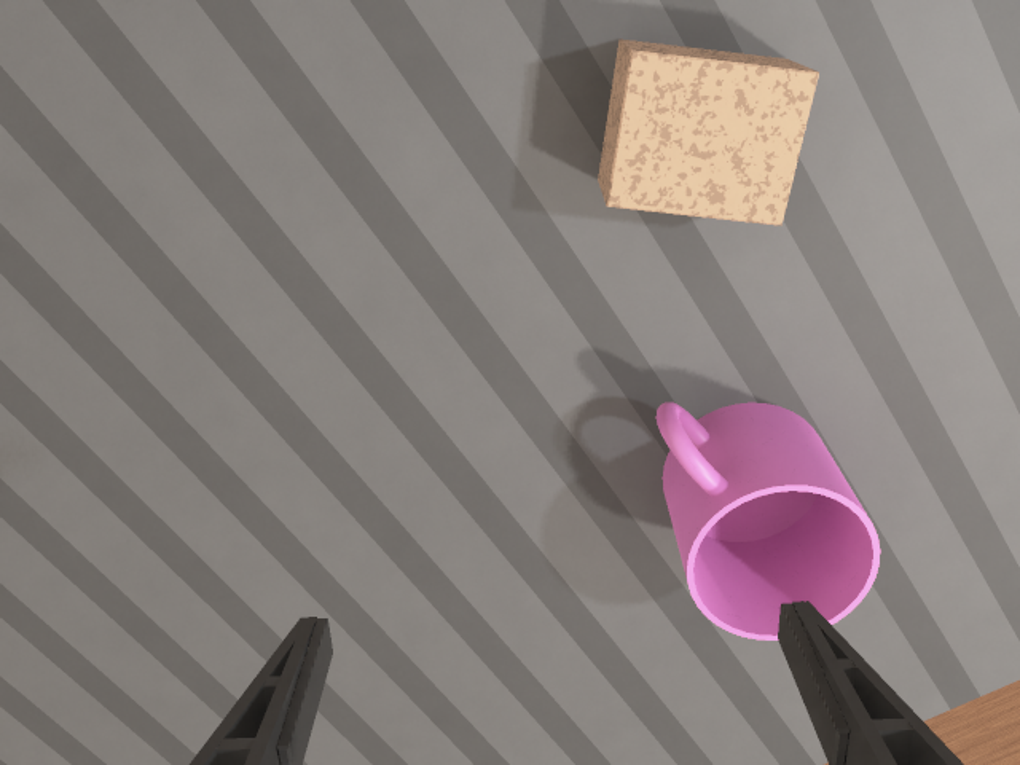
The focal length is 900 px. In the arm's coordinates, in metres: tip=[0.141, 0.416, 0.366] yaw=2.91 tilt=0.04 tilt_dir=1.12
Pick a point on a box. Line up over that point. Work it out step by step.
Box: pixel (703, 131)
Spot straight below the gripper: (535, 227)
Error right in the picture: about 0.066 m
Error up in the picture: about 0.050 m
Picture right, in the arm's axes = (cos(yaw), sin(yaw)) = (cos(2.91), sin(2.91)) = (-0.973, 0.230)
Picture up, in the arm's axes = (-sin(yaw), cos(yaw)) = (-0.230, -0.973)
Move = error right * picture right + error up * picture up = 0.066 * (-0.973, 0.230) + 0.050 * (-0.230, -0.973) = (-0.076, -0.033) m
Goal = tip + move = (0.141, 0.416) + (-0.076, -0.033) = (0.065, 0.383) m
Length of the move = sqrt((-0.076)^2 + (-0.033)^2) = 0.083 m
Lined up before the move (within 0.02 m)? 0.083 >= 0.02, so no
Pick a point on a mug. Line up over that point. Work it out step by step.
Mug: pixel (767, 529)
Spot straight below the gripper: (535, 227)
Error right in the picture: about 0.119 m
Error up in the picture: about -0.168 m
Picture right, in the arm's axes = (cos(yaw), sin(yaw)) = (cos(2.91), sin(2.91)) = (-0.973, 0.230)
Picture up, in the arm's axes = (-sin(yaw), cos(yaw)) = (-0.230, -0.973)
Move = error right * picture right + error up * picture up = 0.119 * (-0.973, 0.230) + (-0.168) * (-0.230, -0.973) = (-0.077, 0.191) m
Goal = tip + move = (0.141, 0.416) + (-0.077, 0.191) = (0.064, 0.607) m
Length of the move = sqrt((-0.077)^2 + 0.191^2) = 0.206 m
Lined up before the move (within 0.02 m)? 0.206 >= 0.02, so no
